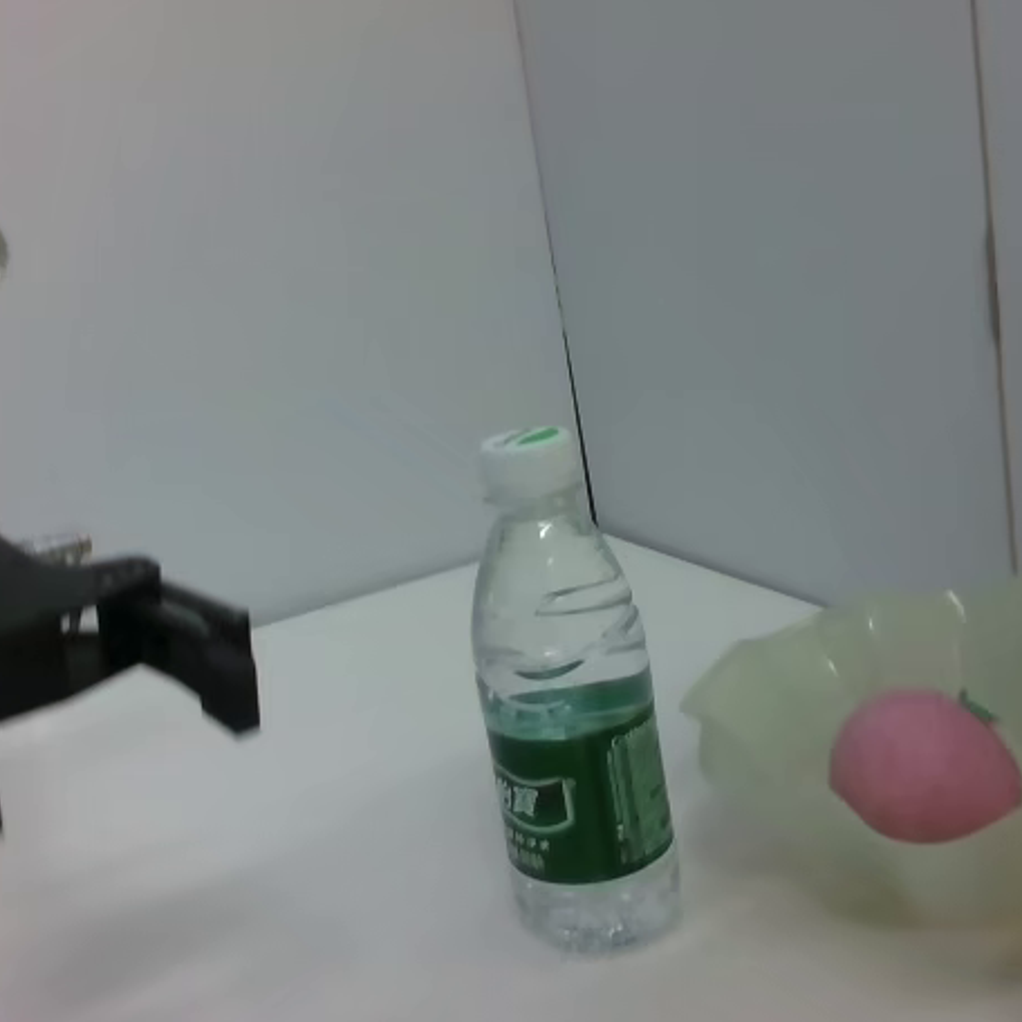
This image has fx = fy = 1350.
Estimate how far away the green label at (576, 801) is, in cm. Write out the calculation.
True span ≈ 5.6 cm
Edge pixels: (503, 813), (664, 787)
Span in pixels = √((664 - 503)² + (813 - 787)²) = 163 px
Depth = focal length · true span / span in pixels = 1350 · 5.6 / 163 = 46.4 cm
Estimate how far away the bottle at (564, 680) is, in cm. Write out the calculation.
True span ≈ 18.2 cm
Edge pixels: (528, 431), (603, 951)
Span in pixels = √((603 - 528)² + (951 - 431)²) = 525 px
Depth = focal length · true span / span in pixels = 1350 · 18.2 / 525 = 46.8 cm
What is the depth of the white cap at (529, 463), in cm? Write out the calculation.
True span ≈ 3.1 cm
Edge pixels: (483, 472), (576, 456)
Span in pixels = √((576 - 483)² + (472 - 456)²) = 94 px
Depth = focal length · true span / span in pixels = 1350 · 3.1 / 94 = 44.5 cm
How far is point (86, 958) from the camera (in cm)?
53.0
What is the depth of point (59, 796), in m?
0.687
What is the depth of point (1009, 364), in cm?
59.2
